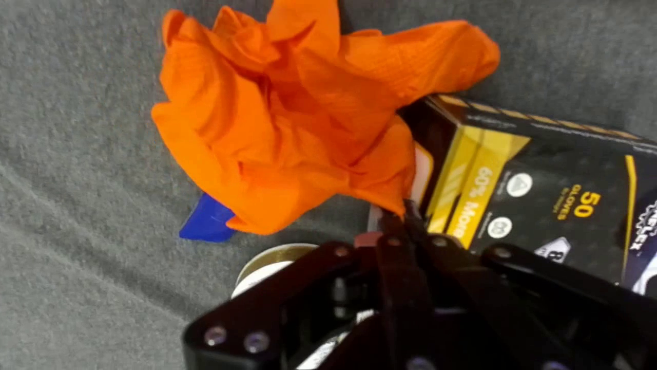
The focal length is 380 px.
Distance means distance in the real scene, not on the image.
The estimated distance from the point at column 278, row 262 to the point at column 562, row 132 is 6.8 in.
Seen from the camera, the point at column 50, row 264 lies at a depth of 11.2 in.
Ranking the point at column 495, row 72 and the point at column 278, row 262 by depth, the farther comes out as the point at column 278, row 262.
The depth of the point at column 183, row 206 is 10.1 in.
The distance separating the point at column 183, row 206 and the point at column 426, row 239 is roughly 7.2 in.
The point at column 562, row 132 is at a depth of 6.1 in.
